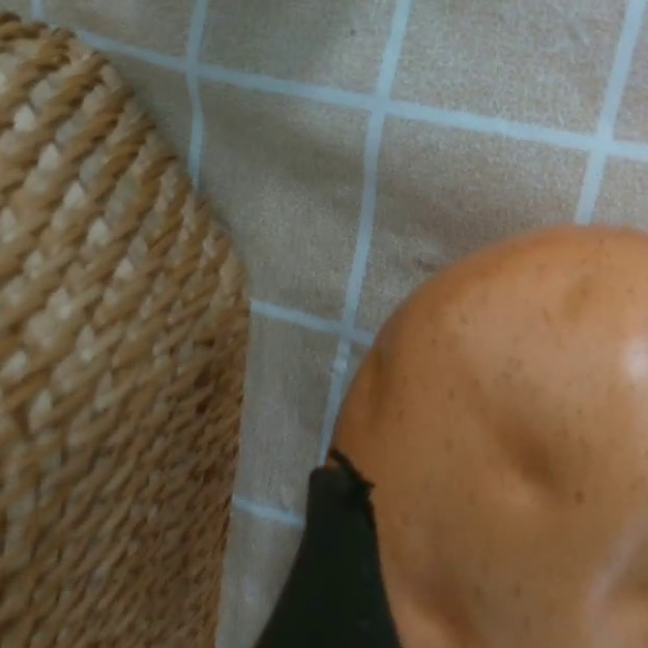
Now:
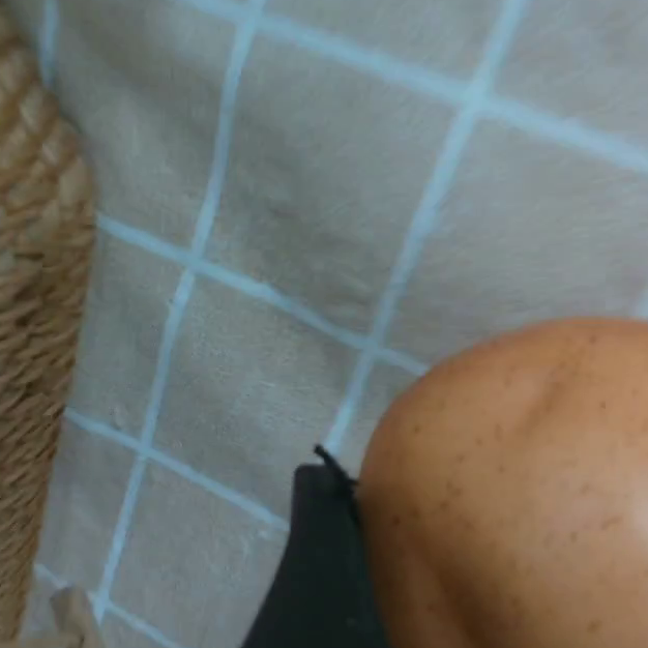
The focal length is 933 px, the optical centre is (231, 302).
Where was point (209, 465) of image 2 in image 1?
hidden
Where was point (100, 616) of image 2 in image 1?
out of view
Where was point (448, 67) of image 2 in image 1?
[571, 122]
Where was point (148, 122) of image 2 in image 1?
[293, 211]
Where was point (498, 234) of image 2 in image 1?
hidden
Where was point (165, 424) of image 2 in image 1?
hidden
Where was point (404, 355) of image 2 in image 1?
hidden
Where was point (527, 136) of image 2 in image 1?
out of view
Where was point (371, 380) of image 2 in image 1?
hidden
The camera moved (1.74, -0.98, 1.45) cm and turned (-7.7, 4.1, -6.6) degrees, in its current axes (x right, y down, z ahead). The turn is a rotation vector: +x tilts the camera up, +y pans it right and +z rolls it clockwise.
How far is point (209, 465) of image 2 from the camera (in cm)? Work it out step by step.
In image 1: hidden, so can't triangulate
Estimated depth ≈ 18.8 cm
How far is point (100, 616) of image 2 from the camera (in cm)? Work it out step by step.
In image 1: out of view, so can't triangulate
Estimated depth ≈ 21.4 cm
